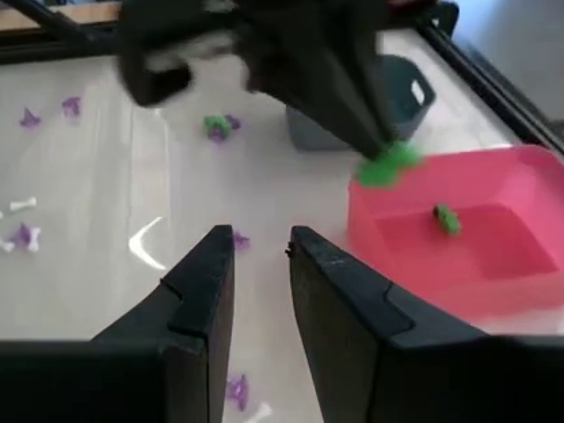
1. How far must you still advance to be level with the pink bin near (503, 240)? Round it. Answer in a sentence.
The forward distance from the fingertips along the gripper's axis to the pink bin near (503, 240) is 25 centimetres.
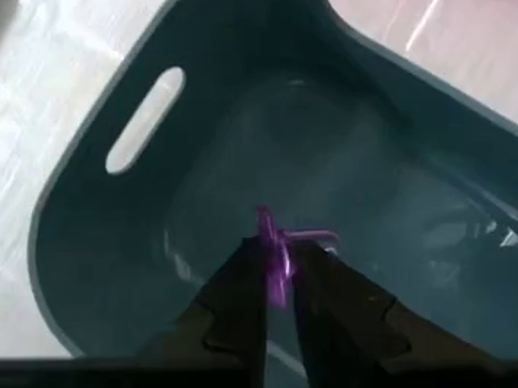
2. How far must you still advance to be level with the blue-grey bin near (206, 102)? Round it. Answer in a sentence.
The forward distance from the fingertips along the gripper's axis to the blue-grey bin near (206, 102) is 4 centimetres.
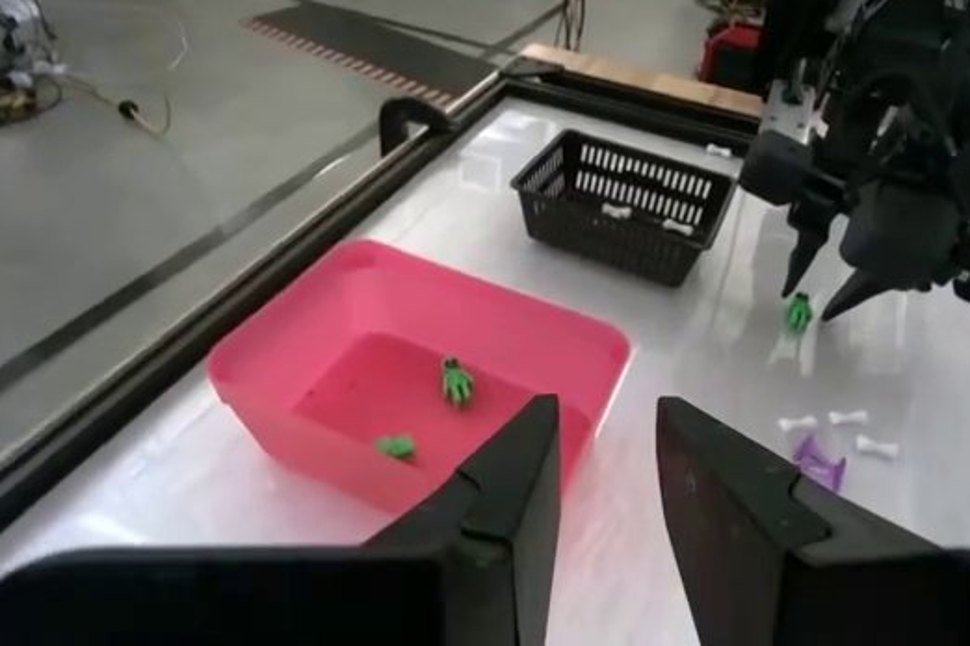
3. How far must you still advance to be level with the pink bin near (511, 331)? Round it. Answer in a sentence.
The forward distance from the fingertips along the gripper's axis to the pink bin near (511, 331) is 24 centimetres.
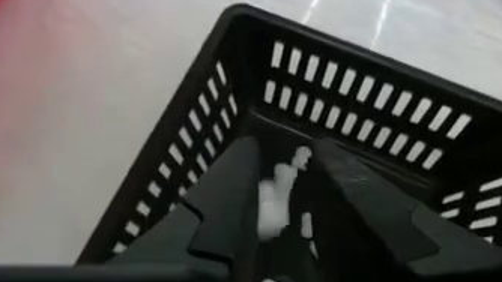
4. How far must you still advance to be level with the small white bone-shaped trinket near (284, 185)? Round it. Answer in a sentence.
The forward distance from the fingertips along the gripper's axis to the small white bone-shaped trinket near (284, 185) is 7 centimetres.
